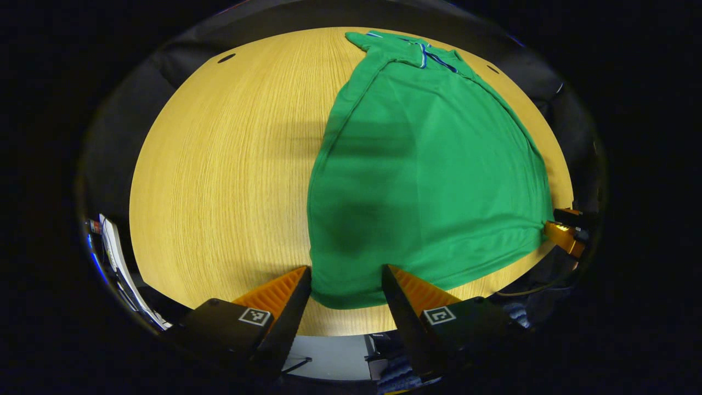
Please tell me the depth of the round wooden table at (219,164) as seen from the camera. Round it. Reply in plain English. -> Estimated at 17 cm.
Pick the nearer of pixel (350,305) and pixel (281,75). Reply in plain English. -> Pixel (350,305).
Report the depth value at the green shirt at (428,164). Round it. Reply in plain English. -> The camera is 17 cm from the green shirt at (428,164).
Tell me how far into the scene pixel (388,202) sits, measured from the camera. Round it. Reply in plain English. -> Pixel (388,202) sits about 16 cm away.
Range to pixel (253,122)? Round it. Reply in plain English. -> Estimated at 18 cm.
The round wooden table at (219,164) and the green shirt at (428,164): distance? Round it. Reply in plain English. -> Roughly 25 cm in a straight line.
